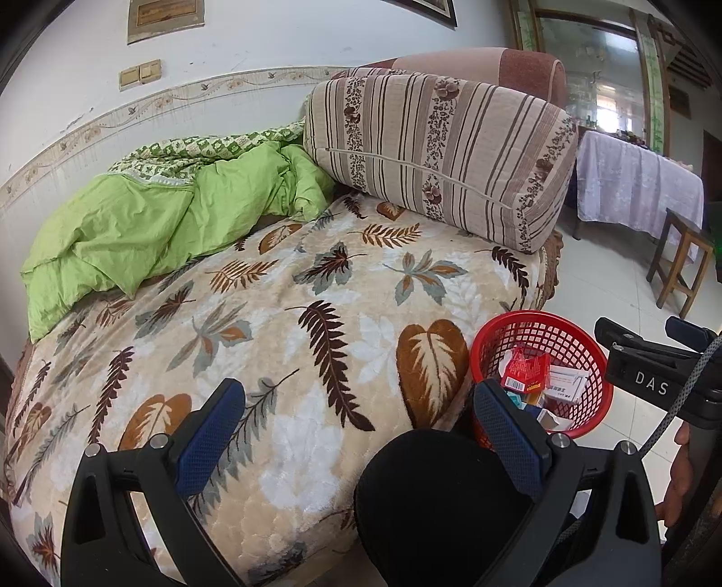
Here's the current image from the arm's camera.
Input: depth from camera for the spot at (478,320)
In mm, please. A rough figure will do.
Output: 387
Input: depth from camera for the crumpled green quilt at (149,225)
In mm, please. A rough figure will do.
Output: 554
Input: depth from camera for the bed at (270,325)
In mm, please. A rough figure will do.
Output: 413
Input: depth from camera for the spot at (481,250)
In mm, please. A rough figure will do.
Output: 527
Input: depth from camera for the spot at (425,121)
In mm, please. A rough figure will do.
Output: 520
